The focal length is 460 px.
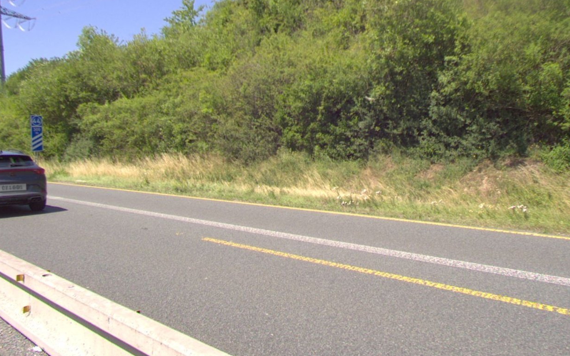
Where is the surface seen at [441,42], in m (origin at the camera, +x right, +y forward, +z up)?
(4.38, 12.66, 3.69)

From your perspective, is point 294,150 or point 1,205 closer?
point 1,205

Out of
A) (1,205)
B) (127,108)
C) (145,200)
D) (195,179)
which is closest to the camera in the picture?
(1,205)

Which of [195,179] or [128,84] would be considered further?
[128,84]

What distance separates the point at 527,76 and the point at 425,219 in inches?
206

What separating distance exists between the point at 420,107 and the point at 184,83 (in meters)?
12.7

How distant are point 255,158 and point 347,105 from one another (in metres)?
4.65

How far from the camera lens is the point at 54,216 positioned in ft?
35.4

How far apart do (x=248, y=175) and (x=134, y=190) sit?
437 centimetres

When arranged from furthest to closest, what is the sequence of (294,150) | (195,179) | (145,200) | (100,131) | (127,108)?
1. (100,131)
2. (127,108)
3. (195,179)
4. (294,150)
5. (145,200)

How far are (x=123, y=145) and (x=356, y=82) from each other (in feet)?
47.2

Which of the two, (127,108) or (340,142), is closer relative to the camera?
(340,142)

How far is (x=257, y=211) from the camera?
10.9 meters

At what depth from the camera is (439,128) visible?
42.2ft

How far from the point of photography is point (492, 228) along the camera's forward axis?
8.61 metres

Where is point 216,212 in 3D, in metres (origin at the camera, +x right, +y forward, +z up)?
(-1.62, 11.06, -0.77)

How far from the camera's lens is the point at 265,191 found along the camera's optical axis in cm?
1407

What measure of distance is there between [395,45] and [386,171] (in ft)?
11.6

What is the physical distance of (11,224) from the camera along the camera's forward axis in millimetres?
9509

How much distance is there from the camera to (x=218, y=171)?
747 inches

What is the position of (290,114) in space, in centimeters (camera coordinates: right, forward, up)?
(20, 1747, 233)

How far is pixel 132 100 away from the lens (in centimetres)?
2717

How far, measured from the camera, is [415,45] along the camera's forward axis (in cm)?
1316
